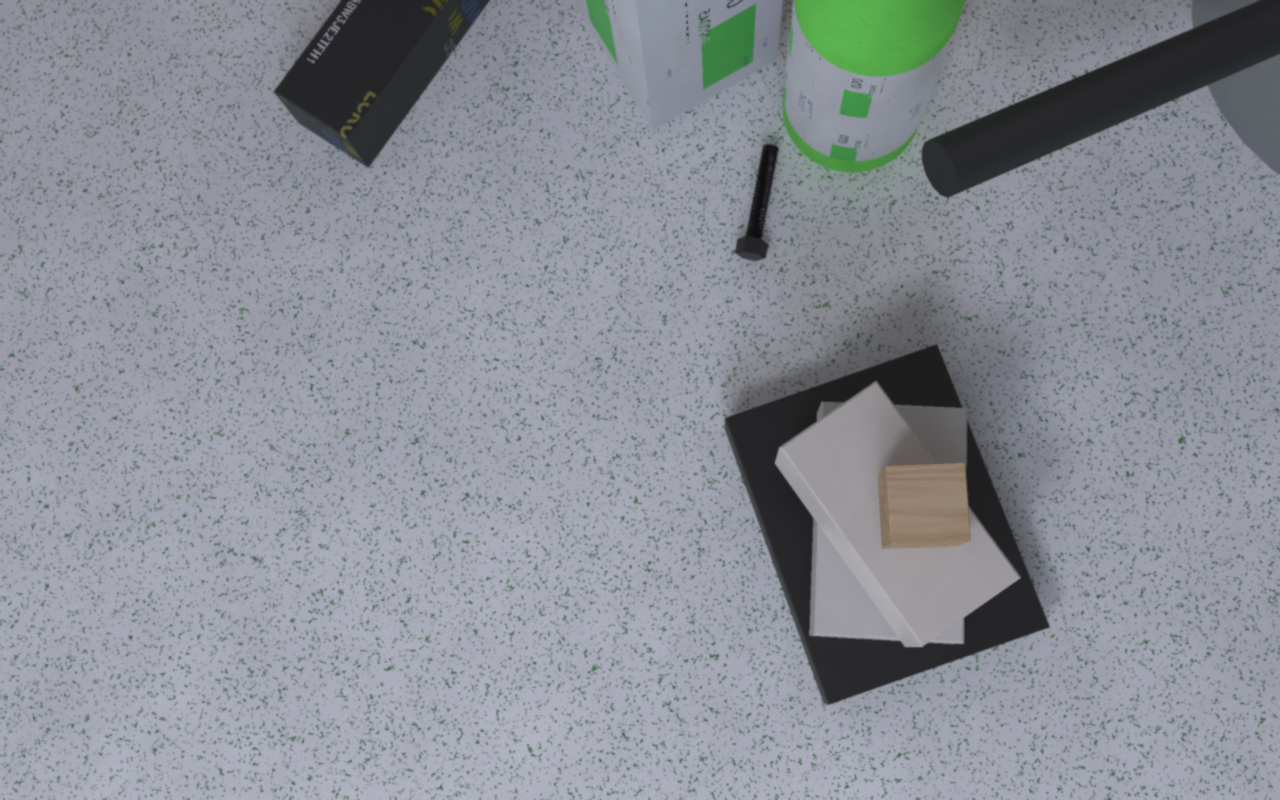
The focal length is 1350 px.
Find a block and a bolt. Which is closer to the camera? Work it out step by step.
Block: at (923, 505), depth: about 45.9 cm
Bolt: at (759, 208), depth: about 60.8 cm
Comparison: 45.9 < 60.8
Closer: block
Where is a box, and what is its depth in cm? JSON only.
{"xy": [852, 525], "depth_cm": 48.6}
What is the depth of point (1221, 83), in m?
0.602
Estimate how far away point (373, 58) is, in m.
0.601
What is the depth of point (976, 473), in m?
0.559
